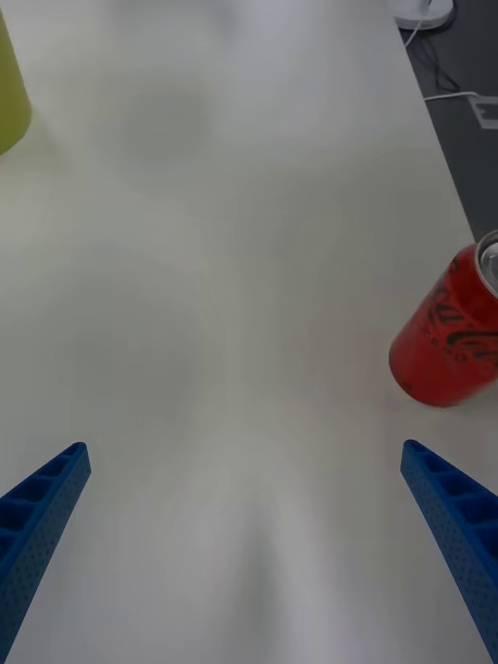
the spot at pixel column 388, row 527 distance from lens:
0.268 m
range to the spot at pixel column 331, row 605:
0.246 m
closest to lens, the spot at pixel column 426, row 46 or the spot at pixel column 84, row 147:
the spot at pixel column 84, row 147
